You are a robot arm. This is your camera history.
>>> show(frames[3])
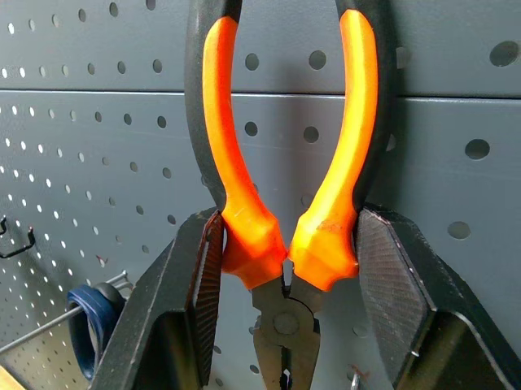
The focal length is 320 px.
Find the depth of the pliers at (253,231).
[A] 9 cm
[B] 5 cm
A
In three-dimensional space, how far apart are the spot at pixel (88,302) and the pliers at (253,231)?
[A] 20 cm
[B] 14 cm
B
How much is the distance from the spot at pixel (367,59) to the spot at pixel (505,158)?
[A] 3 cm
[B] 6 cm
B
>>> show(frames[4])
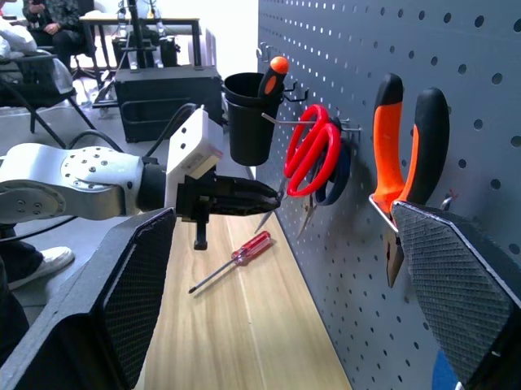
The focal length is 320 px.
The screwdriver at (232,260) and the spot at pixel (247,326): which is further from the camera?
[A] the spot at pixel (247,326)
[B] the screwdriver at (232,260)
B
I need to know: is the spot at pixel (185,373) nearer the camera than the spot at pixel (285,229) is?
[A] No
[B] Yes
B
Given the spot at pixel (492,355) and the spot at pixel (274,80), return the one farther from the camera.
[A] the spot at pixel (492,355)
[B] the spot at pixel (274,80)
B
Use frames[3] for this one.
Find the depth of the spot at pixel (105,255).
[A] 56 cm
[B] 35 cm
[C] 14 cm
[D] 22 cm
D
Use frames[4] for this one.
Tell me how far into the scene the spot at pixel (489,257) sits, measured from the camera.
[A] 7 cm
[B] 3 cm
A
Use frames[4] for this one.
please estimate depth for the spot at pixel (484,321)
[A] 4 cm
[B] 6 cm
B
